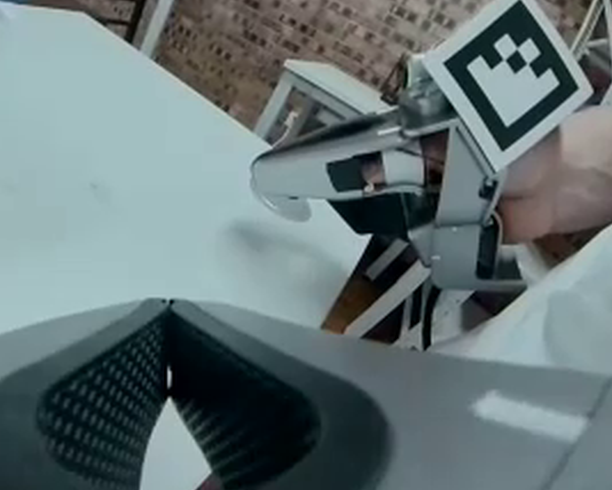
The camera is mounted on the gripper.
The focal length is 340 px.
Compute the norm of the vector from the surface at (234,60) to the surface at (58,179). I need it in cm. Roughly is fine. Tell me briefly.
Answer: It's about 201 centimeters.
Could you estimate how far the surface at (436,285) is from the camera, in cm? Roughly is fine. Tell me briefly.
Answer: Around 24 centimeters.
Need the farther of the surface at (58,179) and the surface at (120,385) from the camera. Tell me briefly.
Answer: The surface at (58,179) is more distant.
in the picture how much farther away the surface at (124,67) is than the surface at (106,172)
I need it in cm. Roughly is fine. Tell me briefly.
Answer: The surface at (124,67) sits 14 centimeters further back.
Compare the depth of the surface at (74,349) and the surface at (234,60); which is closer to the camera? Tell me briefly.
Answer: The surface at (74,349), I think.
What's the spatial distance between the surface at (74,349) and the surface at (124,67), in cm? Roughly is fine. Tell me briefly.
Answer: ~42 centimeters
